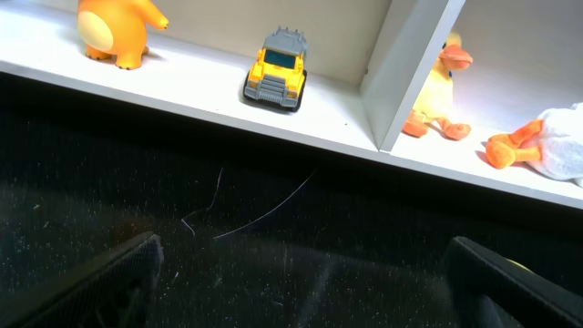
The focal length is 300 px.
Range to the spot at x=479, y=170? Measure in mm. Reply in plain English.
Measured from the camera, the spot at x=479, y=170 is 318 millimeters away.
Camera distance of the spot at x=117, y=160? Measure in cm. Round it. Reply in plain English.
The camera is separated from the spot at x=117, y=160 by 34 centimeters.
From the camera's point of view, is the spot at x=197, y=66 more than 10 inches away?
yep
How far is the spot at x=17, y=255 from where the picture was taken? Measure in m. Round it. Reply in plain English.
The estimated depth of the spot at x=17, y=255 from the camera is 0.23 meters.
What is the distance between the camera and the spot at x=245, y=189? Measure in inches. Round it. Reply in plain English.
The spot at x=245, y=189 is at a depth of 14 inches.
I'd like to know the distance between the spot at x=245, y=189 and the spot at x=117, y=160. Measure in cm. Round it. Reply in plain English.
The spot at x=245, y=189 and the spot at x=117, y=160 sit about 15 centimeters from each other.
